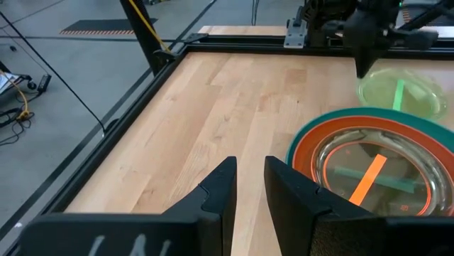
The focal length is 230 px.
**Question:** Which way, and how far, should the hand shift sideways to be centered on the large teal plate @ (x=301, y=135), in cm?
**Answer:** Right by 10.3 cm

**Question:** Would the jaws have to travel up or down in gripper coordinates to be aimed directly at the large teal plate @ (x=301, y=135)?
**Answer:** Down

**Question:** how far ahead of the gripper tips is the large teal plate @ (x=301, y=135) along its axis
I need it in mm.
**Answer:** Approx. 243 mm

